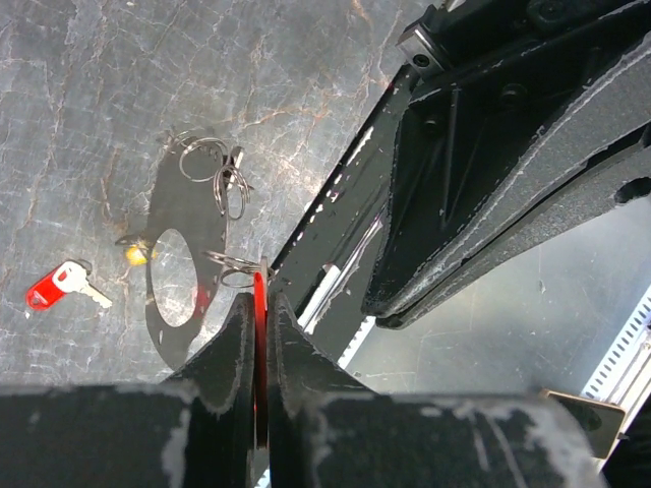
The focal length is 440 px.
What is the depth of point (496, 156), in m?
0.13
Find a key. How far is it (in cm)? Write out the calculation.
Position in the image: (71, 275)
Endpoints: (59, 268), (108, 307)
Span in the image = √((108 − 59)² + (307 − 268)²) = 63 px
Physical span ≈ 5.3 cm
Distance from the camera = focal length × physical span ÷ span in the image = 440 × 5.3 ÷ 63 = 37.0 cm
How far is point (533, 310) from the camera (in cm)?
52.8
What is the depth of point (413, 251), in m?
0.14
